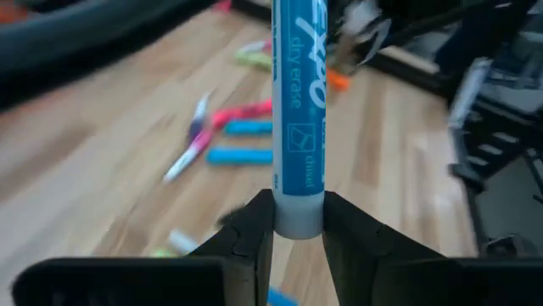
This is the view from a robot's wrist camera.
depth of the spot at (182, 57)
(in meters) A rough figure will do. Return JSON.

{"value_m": 0.48}

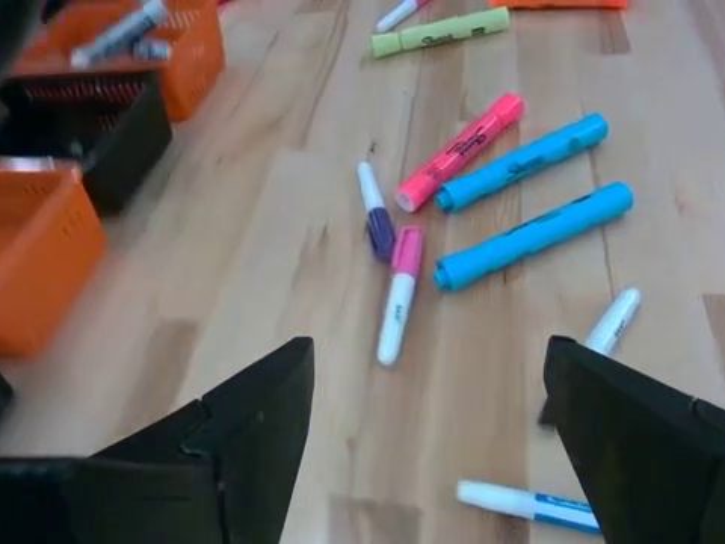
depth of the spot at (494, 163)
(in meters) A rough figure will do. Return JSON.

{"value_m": 0.30}

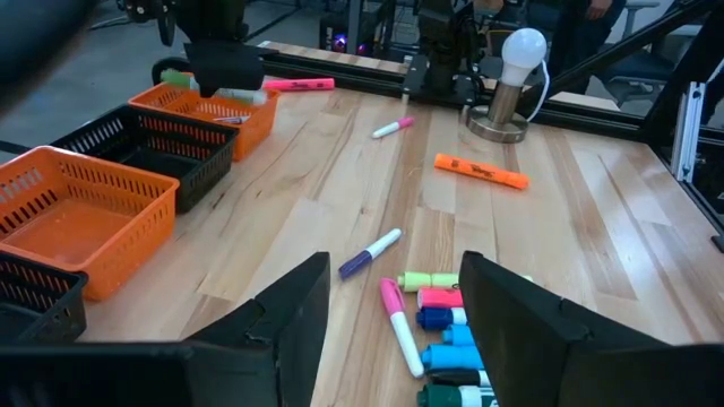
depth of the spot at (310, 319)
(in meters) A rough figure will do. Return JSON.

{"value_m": 0.08}

